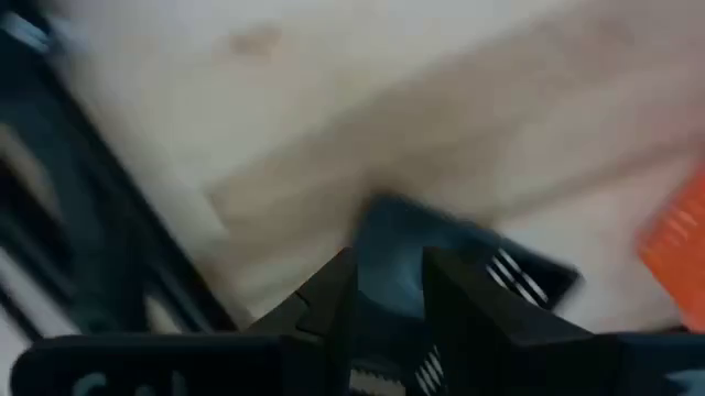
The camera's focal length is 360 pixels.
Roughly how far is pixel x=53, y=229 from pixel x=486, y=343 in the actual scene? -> ~23.3 centimetres
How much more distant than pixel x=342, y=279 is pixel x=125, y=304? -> ~8.8 centimetres
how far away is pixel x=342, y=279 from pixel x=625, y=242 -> ~22.9 centimetres
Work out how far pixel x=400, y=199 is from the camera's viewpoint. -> ~20.8 centimetres
